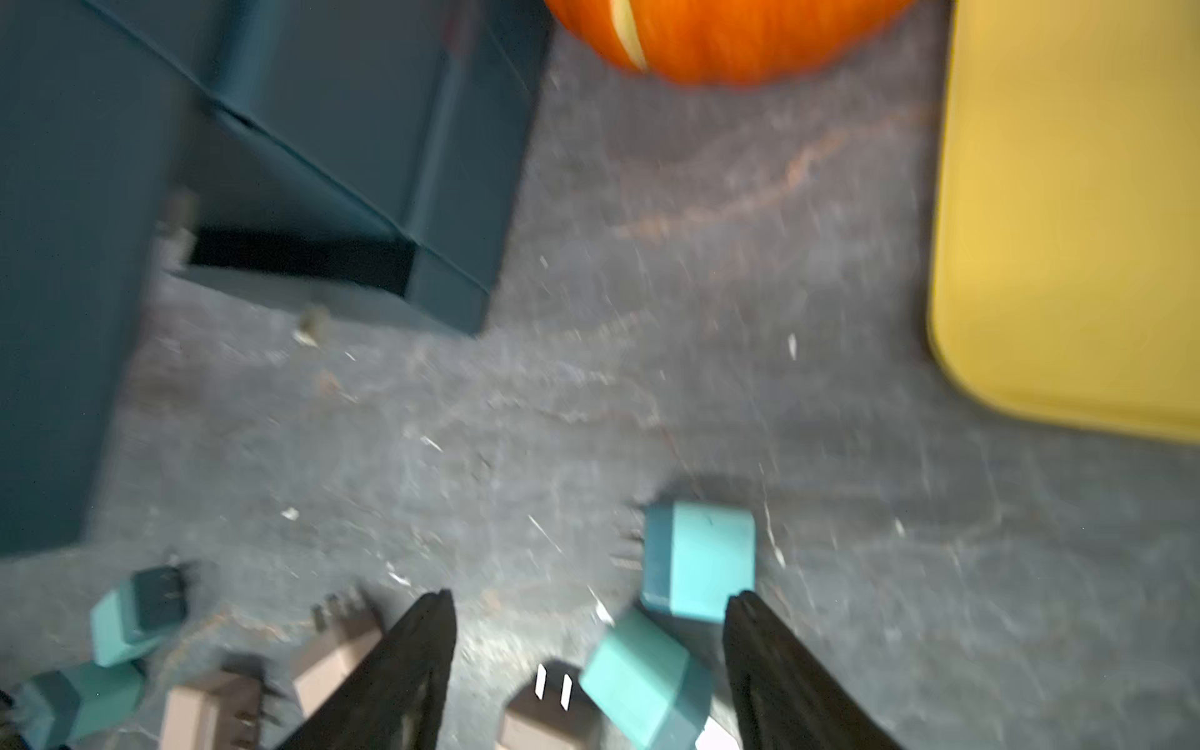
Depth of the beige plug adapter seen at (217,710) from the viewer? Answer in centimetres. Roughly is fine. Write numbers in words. twenty-four centimetres
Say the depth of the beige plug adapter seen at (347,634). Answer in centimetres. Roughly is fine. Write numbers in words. twenty-two centimetres
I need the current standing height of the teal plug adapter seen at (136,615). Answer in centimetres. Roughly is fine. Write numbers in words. three centimetres
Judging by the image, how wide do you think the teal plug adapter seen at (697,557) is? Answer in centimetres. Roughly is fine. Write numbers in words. four centimetres
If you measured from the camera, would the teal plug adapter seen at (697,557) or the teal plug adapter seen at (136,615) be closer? the teal plug adapter seen at (697,557)
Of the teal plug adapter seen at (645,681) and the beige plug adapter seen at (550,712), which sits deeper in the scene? the beige plug adapter
